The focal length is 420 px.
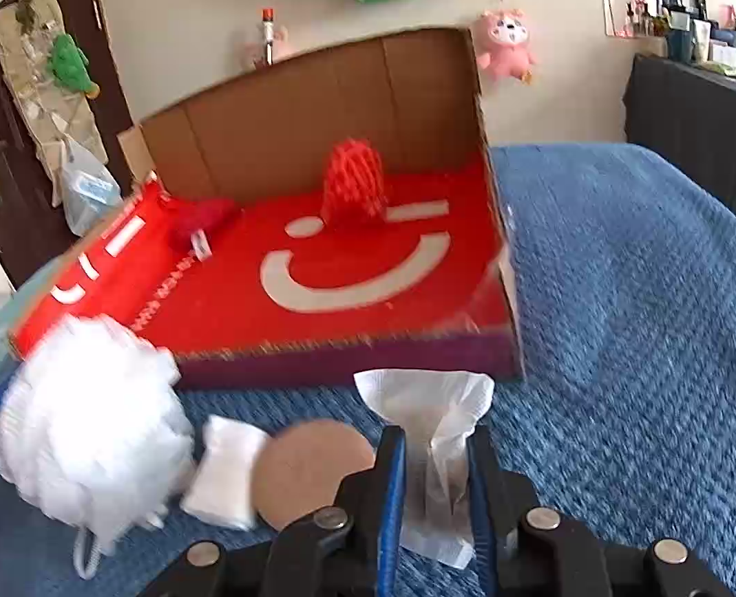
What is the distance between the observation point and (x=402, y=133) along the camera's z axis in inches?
14.31

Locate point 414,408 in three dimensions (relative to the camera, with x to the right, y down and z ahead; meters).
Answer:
(0.013, 0.032, 0.118)

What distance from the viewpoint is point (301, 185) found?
16.35 inches

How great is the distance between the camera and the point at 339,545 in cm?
6.8

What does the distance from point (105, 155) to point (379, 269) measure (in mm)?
1526

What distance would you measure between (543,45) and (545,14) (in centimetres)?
10.5

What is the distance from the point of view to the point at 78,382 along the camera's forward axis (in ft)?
0.451

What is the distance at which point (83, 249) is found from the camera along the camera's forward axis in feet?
1.083

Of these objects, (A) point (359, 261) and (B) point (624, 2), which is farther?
(B) point (624, 2)

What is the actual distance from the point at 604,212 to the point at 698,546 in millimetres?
243

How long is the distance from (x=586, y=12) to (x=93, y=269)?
139.8 centimetres

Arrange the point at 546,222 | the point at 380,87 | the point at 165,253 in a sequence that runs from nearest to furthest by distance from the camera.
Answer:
1. the point at 546,222
2. the point at 380,87
3. the point at 165,253

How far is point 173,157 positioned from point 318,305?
0.294 meters

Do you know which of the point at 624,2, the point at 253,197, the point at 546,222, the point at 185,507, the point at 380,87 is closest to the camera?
the point at 185,507

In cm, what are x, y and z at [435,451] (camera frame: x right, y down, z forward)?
(1.7, 4.0, 10.5)

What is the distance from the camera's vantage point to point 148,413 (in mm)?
149

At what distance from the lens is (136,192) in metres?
0.401

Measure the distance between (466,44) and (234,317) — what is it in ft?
0.891

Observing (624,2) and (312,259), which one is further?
(624,2)

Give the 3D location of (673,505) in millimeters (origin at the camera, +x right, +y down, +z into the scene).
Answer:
(107, 74, 108)

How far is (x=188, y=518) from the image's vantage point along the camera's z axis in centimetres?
16.2

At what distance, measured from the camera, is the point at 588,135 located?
3.969ft

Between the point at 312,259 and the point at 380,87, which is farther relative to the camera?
the point at 380,87
